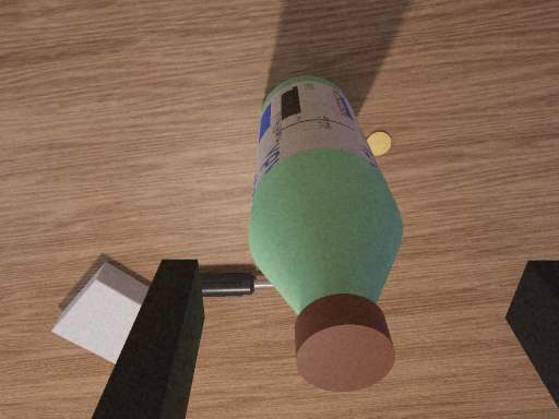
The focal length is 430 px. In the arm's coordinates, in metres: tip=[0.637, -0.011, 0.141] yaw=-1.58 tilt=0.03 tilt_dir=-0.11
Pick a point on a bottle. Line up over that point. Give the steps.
Bottle: pixel (324, 231)
Going straight down, the gripper lands at: (302, 54)
Error right in the image ≈ 0.000 m
Error up in the image ≈ -0.026 m
Image right, in the arm's axes = (cos(yaw), sin(yaw)) = (cos(-1.58), sin(-1.58)) = (-0.009, -1.000)
Image up, in the arm's axes = (-sin(yaw), cos(yaw)) = (1.000, -0.009)
Move = error right × image right + error up × image up = 0.000 × (-0.009, -1.000) + (-0.026) × (1.000, -0.009) = (-0.026, 0.000) m
New position = tip + move = (0.637, -0.011) + (-0.026, 0.000) = (0.611, -0.011) m
Length of the move = √((-0.026)² + 0.000²) = 0.026 m
Lined up before moving (within 0.02 m)? 0.026 ≥ 0.02, so no
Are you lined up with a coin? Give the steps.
Coin: pixel (379, 142)
Going straight down, the gripper lands at: (302, 54)
Error right in the image ≈ 0.059 m
Error up in the image ≈ -0.061 m
Image right, in the arm's axes = (cos(yaw), sin(yaw)) = (cos(-1.58), sin(-1.58)) = (-0.009, -1.000)
Image up, in the arm's axes = (-sin(yaw), cos(yaw)) = (1.000, -0.009)
Move = error right × image right + error up × image up = 0.059 × (-0.009, -1.000) + (-0.061) × (1.000, -0.009) = (-0.062, -0.058) m
New position = tip + move = (0.637, -0.011) + (-0.062, -0.058) = (0.575, -0.069) m
Length of the move = √((-0.062)² + (-0.058)²) = 0.085 m
Lined up (within 0.02 m)? 0.085 ≥ 0.02, so no
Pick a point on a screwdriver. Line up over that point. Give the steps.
Screwdriver: pixel (230, 284)
Going straight down, the gripper lands at: (302, 54)
Error right in the image ≈ -0.056 m
Error up in the image ≈ -0.184 m
Image right, in the arm's axes = (cos(yaw), sin(yaw)) = (cos(-1.58), sin(-1.58)) = (-0.009, -1.000)
Image up, in the arm's axes = (-sin(yaw), cos(yaw)) = (1.000, -0.009)
Move = error right × image right + error up × image up = -0.056 × (-0.009, -1.000) + (-0.184) × (1.000, -0.009) = (-0.183, 0.058) m
New position = tip + move = (0.637, -0.011) + (-0.183, 0.058) = (0.454, 0.047) m
Length of the move = √((-0.183)² + 0.058²) = 0.192 m
Lined up before moving (within 0.02 m)? 0.192 ≥ 0.02, so no
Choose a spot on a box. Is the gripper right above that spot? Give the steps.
Box: pixel (103, 312)
Going straight down, the gripper lands at: (302, 54)
Error right in the image ≈ -0.167 m
Error up in the image ≈ -0.210 m
Image right, in the arm's axes = (cos(yaw), sin(yaw)) = (cos(-1.58), sin(-1.58)) = (-0.009, -1.000)
Image up, in the arm's axes = (-sin(yaw), cos(yaw)) = (1.000, -0.009)
Move = error right × image right + error up × image up = -0.167 × (-0.009, -1.000) + (-0.210) × (1.000, -0.009) = (-0.208, 0.169) m
New position = tip + move = (0.637, -0.011) + (-0.208, 0.169) = (0.429, 0.158) m
Length of the move = √((-0.208)² + 0.169²) = 0.268 m
Lined up (within 0.02 m)? 0.268 ≥ 0.02, so no
